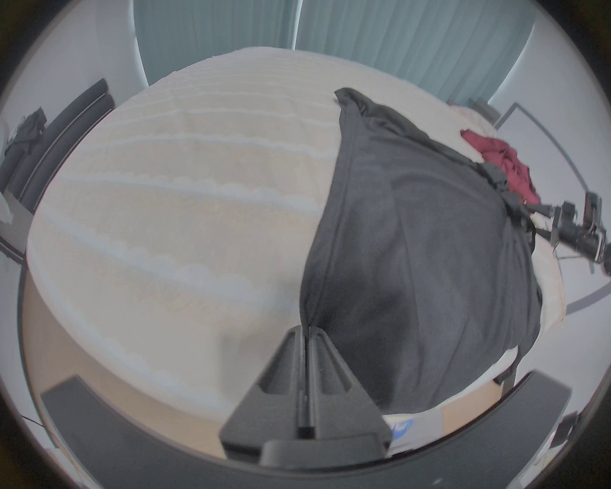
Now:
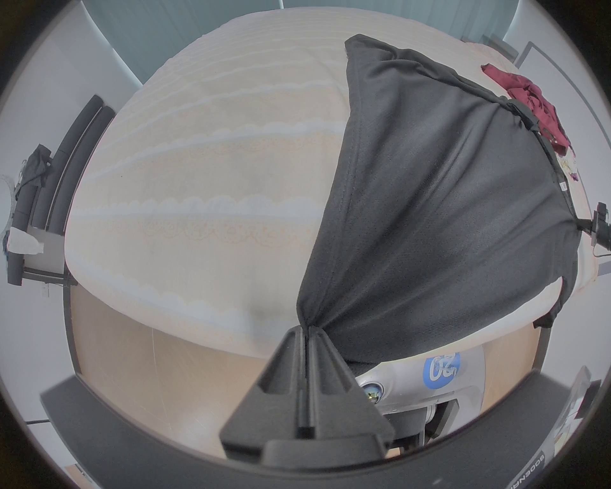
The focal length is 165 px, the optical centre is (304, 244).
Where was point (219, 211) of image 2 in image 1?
[162, 273]
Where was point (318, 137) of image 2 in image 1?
[272, 209]
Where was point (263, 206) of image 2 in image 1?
[203, 279]
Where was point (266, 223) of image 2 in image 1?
[203, 297]
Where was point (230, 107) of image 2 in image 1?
[199, 153]
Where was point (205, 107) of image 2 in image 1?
[177, 145]
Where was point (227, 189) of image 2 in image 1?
[173, 250]
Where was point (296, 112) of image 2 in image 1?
[258, 176]
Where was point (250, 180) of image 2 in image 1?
[195, 246]
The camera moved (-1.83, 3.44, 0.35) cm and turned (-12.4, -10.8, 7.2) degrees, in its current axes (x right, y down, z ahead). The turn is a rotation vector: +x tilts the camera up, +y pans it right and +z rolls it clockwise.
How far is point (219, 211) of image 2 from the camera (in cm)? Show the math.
Match in image 1: (162, 273)
Lens distortion: too large to triangulate
Depth by eye: about 11.4 cm
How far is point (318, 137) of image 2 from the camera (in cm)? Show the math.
Match in image 1: (272, 209)
Lens distortion: too large to triangulate
Depth by eye: about 12.0 cm
